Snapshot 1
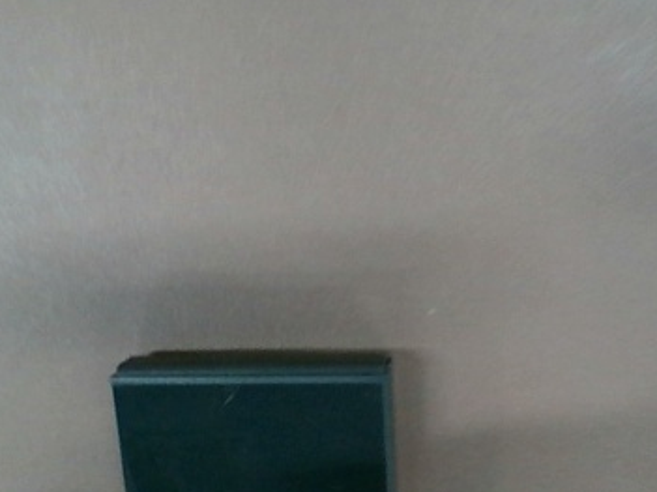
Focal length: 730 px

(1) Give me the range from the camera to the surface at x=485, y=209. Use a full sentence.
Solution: By my estimate, the surface at x=485, y=209 is 17.6 centimeters from the camera.
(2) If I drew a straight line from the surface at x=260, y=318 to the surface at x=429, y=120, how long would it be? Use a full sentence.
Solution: In the real scene, the surface at x=260, y=318 and the surface at x=429, y=120 are separated by 6.6 centimeters, point to point.
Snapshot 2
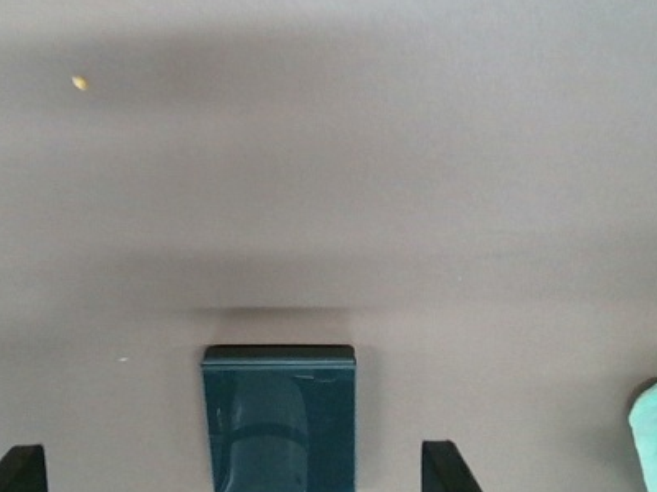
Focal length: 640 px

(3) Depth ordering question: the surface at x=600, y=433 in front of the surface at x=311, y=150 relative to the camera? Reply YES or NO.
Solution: NO
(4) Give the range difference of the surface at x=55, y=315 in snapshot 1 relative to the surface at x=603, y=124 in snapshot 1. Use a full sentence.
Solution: The surface at x=55, y=315 in snapshot 1 sits deeper in the scene than the surface at x=603, y=124 in snapshot 1, by 3.2 centimeters.
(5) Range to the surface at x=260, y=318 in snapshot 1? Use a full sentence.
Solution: The camera sees the surface at x=260, y=318 in snapshot 1 at a depth of 19.1 centimeters.
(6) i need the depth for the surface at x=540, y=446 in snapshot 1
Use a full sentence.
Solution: Seen from the camera, the surface at x=540, y=446 in snapshot 1 lies at a depth of 18.1 centimeters.
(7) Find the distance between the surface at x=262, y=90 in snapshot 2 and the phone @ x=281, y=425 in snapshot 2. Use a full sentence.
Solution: The actual distance between the surface at x=262, y=90 in snapshot 2 and the phone @ x=281, y=425 in snapshot 2 is close to 15.0 centimeters.
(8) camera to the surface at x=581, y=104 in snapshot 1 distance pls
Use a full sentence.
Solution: The depth at the surface at x=581, y=104 in snapshot 1 is 16.9 centimeters.
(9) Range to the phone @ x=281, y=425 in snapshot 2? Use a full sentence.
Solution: The distance from the camera to the phone @ x=281, y=425 in snapshot 2 is 29.3 centimeters.
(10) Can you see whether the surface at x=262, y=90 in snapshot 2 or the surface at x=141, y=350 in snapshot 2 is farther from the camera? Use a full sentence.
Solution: In terms of distance to the camera, between the surface at x=262, y=90 in snapshot 2 and the surface at x=141, y=350 in snapshot 2 the larger belongs to the surface at x=141, y=350 in snapshot 2.
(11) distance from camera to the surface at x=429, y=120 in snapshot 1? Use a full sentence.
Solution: The depth at the surface at x=429, y=120 in snapshot 1 is 17.6 centimeters.
